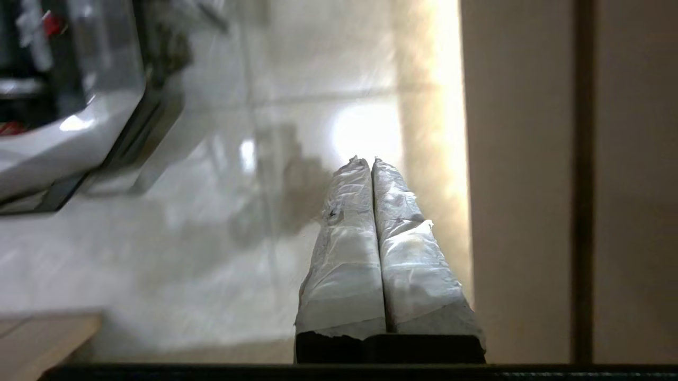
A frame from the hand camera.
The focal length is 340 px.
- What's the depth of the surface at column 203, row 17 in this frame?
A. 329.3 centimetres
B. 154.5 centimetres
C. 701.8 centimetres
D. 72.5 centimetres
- D
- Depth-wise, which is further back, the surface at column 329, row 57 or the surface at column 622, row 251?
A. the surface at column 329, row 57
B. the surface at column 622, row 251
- A
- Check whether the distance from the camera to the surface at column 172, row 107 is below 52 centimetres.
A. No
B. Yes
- A
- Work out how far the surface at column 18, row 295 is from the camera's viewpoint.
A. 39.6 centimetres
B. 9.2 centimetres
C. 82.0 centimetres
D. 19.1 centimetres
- C
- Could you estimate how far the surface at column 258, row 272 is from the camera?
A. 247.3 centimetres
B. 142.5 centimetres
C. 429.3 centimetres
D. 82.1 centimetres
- D
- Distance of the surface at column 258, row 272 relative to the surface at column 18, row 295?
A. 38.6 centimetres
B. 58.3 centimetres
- B
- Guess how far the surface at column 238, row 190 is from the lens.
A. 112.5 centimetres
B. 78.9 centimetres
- B
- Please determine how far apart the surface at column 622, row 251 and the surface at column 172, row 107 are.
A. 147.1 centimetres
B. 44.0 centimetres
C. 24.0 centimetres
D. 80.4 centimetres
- D
